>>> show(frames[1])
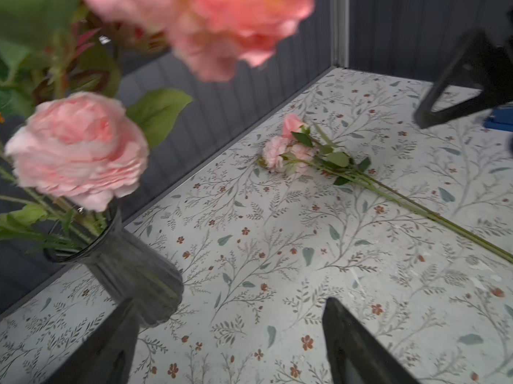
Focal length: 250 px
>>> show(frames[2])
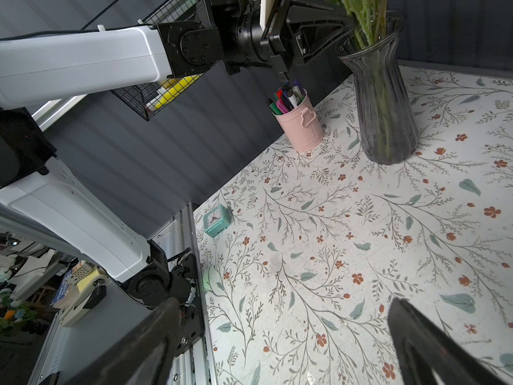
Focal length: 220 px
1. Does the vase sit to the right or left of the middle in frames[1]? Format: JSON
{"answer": "left"}
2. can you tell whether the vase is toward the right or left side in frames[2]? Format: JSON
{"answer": "right"}
